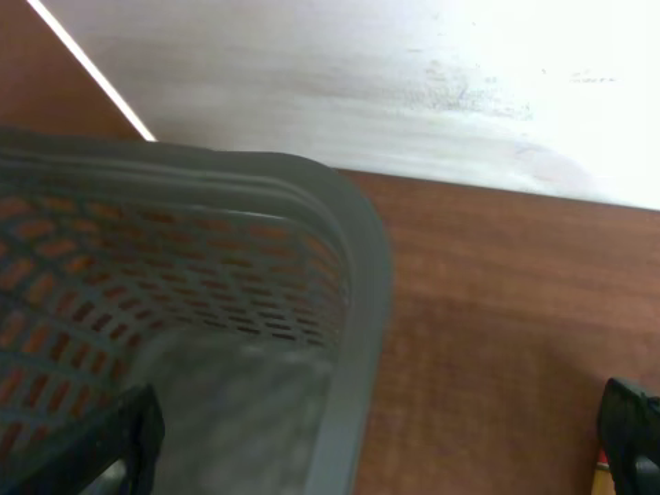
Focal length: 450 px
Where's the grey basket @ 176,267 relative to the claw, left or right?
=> left
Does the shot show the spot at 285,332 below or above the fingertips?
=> above
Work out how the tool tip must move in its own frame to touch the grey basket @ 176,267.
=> 153 mm left, 85 mm down and 218 mm forward
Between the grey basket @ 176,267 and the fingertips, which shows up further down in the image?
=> the fingertips
